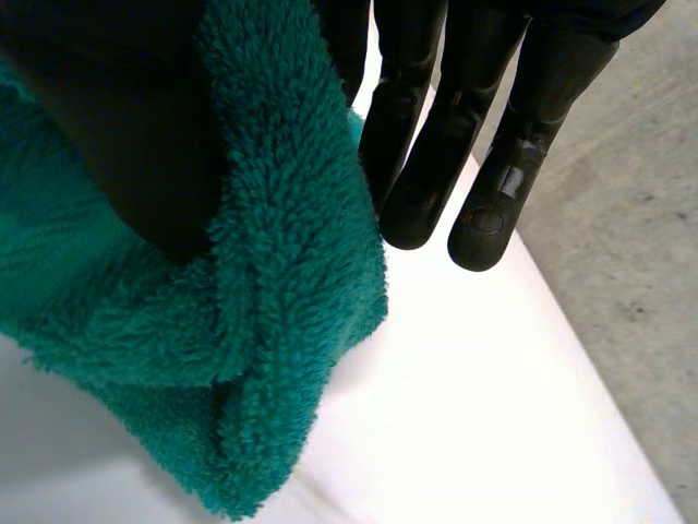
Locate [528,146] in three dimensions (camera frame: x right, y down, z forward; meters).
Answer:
(0.050, -0.031, 0.117)

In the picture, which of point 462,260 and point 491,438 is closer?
point 462,260

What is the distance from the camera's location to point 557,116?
11.2 centimetres

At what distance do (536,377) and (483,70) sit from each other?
306 millimetres

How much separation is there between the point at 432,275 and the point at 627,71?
0.449 m

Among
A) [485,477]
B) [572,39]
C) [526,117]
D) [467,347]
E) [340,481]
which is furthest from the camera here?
[467,347]

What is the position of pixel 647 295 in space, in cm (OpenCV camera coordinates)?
(35.9, 4.4, 50.6)

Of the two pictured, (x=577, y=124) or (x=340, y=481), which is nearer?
(x=340, y=481)

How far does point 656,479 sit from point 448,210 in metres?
0.388

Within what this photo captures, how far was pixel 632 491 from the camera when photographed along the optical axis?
0.384 meters

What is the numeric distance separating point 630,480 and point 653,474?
0.378 feet

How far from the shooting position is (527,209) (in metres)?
0.604

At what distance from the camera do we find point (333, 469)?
159 mm

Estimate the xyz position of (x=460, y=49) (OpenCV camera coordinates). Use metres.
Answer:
(0.030, -0.055, 0.112)

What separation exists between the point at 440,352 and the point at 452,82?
0.175 metres

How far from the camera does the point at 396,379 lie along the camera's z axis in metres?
0.213

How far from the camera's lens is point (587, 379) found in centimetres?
47.9

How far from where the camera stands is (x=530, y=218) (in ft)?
1.968

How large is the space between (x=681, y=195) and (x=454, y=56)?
521 millimetres

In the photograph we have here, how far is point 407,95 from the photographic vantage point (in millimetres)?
131

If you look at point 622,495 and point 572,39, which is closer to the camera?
point 572,39

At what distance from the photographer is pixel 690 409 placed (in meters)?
0.473

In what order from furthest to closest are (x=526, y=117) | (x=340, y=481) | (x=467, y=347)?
(x=467, y=347), (x=340, y=481), (x=526, y=117)
